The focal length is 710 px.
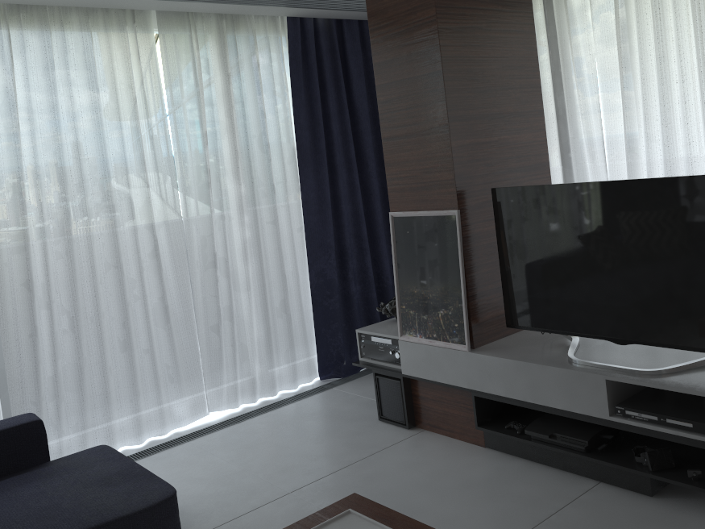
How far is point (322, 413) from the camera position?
4465 millimetres

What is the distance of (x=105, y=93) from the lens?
13.4 feet

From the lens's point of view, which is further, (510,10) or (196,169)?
(196,169)

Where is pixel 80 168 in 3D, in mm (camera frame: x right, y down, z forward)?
(-1540, -538, 3971)

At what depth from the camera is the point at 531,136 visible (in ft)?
12.7

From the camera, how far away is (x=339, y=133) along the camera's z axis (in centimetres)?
514

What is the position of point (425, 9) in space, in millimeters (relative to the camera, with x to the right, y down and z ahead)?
(364, -1260, 3426)

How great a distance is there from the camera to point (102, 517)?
274 cm

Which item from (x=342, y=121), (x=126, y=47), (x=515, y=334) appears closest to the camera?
(x=515, y=334)

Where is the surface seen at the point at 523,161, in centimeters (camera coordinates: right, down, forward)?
(93, -56, 383)

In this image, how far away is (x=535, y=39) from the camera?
3.88 meters

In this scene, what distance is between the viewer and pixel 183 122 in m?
4.36

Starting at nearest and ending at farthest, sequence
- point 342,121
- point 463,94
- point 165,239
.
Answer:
point 463,94 → point 165,239 → point 342,121

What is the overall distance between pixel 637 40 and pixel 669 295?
1.97 m

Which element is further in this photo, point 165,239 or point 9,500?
point 165,239

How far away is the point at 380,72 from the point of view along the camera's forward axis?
3752 millimetres

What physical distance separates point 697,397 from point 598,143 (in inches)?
79.8

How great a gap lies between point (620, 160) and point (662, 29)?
827 millimetres

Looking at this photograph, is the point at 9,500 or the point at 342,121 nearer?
the point at 9,500

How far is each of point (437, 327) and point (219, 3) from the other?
230cm

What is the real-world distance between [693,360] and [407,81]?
6.06 feet

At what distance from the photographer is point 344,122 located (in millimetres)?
5127

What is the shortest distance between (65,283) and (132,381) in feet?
2.28
